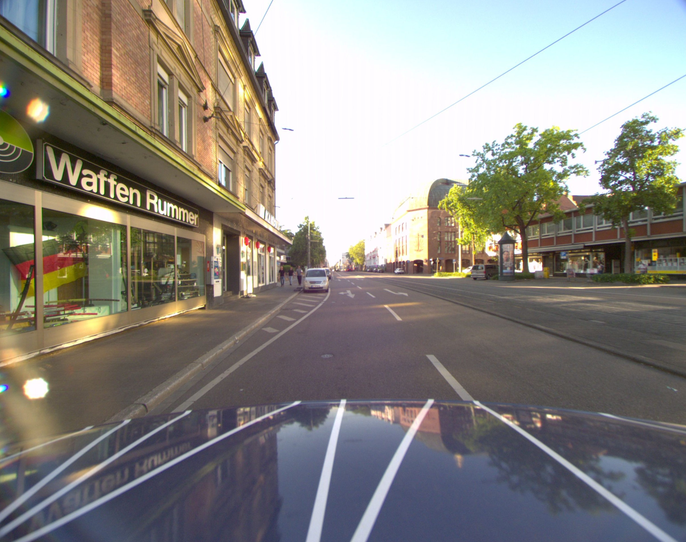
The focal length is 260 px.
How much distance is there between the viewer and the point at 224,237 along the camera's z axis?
500 inches

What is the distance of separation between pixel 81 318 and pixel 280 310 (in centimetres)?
604

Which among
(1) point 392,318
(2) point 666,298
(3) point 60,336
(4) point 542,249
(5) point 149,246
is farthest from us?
(4) point 542,249

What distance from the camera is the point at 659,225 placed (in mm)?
22263

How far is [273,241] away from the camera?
1892cm

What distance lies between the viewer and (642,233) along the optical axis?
23.4 m

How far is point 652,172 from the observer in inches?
800

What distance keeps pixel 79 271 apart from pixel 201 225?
13.0ft

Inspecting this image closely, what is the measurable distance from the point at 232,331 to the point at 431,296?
9708 mm

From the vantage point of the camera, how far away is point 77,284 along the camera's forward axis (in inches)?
220

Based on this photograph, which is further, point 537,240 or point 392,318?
point 537,240

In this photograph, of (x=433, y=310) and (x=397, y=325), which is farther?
(x=433, y=310)

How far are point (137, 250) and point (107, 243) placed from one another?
12.5ft

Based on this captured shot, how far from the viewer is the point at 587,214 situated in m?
28.3

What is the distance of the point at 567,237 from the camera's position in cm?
3062

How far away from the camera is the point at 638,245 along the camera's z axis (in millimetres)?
25369

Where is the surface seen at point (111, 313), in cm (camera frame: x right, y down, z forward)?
(-506, 94, 566)

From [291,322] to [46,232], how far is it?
31.5 ft

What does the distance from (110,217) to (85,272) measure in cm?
156

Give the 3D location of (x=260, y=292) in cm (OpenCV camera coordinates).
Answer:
(-533, 142, 1674)

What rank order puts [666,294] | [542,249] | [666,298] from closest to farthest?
[666,298]
[666,294]
[542,249]

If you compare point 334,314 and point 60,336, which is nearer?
point 60,336

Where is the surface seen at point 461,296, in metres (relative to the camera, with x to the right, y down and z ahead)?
(5.98, 1.31, 12.98)
